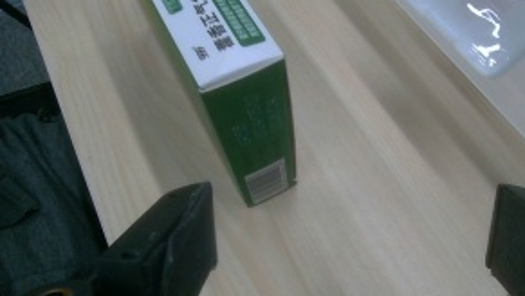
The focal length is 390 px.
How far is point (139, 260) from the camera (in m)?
0.06
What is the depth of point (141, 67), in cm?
23.1
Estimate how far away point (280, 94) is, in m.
0.13
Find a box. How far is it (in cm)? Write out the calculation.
Pixel: (230, 53)
Endpoints: (191, 84), (274, 42)
Size in pixels = √((274 − 191)² + (84 − 42)²) = 93 px
Real size ≈ 2.8 cm
Depth = focal length × real size ÷ size in pixels = 390 × 2.8 ÷ 93 = 11.7 cm
